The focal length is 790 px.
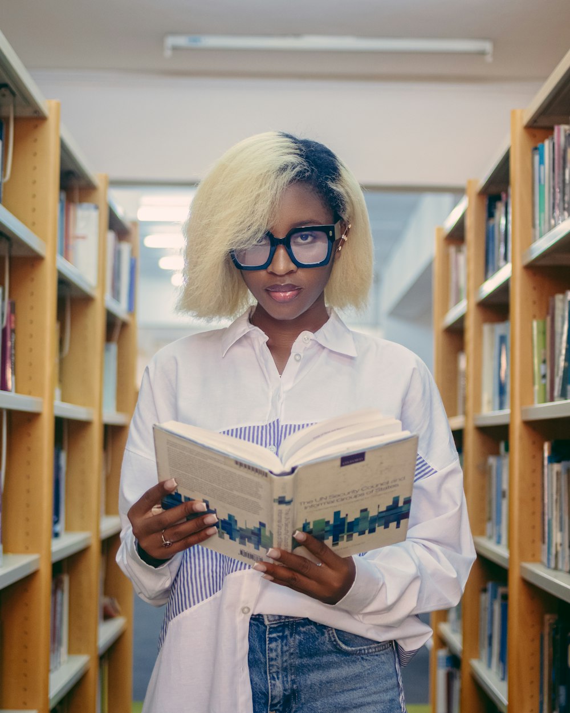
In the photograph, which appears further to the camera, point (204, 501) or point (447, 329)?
point (447, 329)

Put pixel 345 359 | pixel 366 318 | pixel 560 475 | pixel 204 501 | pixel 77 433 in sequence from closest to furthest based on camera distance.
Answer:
pixel 204 501 < pixel 345 359 < pixel 366 318 < pixel 560 475 < pixel 77 433

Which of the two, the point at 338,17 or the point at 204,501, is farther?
the point at 338,17

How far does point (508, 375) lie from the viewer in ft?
8.92

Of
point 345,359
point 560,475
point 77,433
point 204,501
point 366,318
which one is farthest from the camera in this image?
point 77,433

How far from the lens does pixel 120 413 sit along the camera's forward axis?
11.5ft

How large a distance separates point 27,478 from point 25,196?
0.79m

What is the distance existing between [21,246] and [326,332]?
111cm

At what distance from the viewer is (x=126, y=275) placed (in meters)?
3.62

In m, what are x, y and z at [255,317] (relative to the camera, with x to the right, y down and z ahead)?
(-0.05, -0.07, 1.42)

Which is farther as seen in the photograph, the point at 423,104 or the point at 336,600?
the point at 423,104

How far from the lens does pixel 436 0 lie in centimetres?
309

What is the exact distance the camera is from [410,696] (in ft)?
12.7

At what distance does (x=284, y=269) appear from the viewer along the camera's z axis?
1281mm

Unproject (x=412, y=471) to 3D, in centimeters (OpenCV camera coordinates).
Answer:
(17, 16, 108)

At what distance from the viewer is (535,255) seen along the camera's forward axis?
2131 mm

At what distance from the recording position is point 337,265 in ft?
4.82

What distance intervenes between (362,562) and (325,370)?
327mm

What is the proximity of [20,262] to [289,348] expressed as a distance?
3.83 feet

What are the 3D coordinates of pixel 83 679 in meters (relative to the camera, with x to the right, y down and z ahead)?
(-0.71, 1.14, 2.80)

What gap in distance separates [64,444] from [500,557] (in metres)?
1.61

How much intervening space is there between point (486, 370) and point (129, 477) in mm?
1909

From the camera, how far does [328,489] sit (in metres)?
1.03
